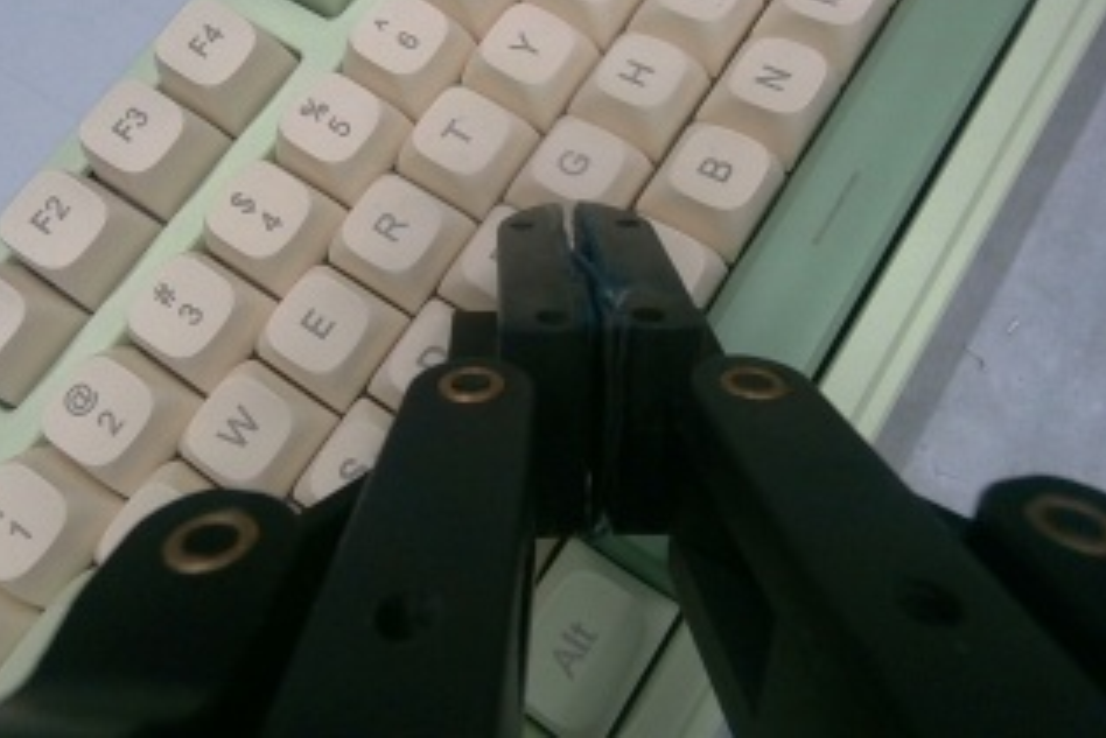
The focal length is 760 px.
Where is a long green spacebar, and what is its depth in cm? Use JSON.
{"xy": [880, 159], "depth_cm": 11.3}
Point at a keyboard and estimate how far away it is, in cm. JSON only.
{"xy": [362, 180], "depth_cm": 12.3}
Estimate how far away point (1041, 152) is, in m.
0.14
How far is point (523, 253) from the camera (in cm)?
9.6
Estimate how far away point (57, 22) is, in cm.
18.8
